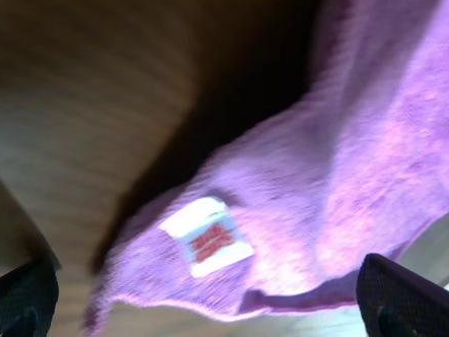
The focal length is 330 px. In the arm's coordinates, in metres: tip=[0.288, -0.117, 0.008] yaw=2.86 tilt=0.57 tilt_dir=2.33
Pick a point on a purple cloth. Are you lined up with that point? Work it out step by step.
Purple cloth: at (343, 176)
Where the gripper would land: (178, 240)
Gap right in the picture ~ 0.082 m
Gap up in the picture ~ -0.015 m, after correcting for the viewing angle (in raw pixels, the point is above the landing spot)
Picture right, in the arm's axes = (cos(yaw), sin(yaw)) = (cos(2.86), sin(2.86)) = (-0.961, 0.278)
Picture up, in the arm's axes = (-sin(yaw), cos(yaw)) = (-0.278, -0.961)
Move = gap right * picture right + gap up * picture up = 0.082 * (-0.961, 0.278) + (-0.015) * (-0.278, -0.961) = (-0.075, 0.037) m
Target = tip + move = (0.288, -0.117) + (-0.075, 0.037) = (0.213, -0.080) m
Distance to move = sqrt((-0.075)**2 + 0.037**2) = 0.084 m
Lined up (within 0.02 m)? 0.084 >= 0.02, so no
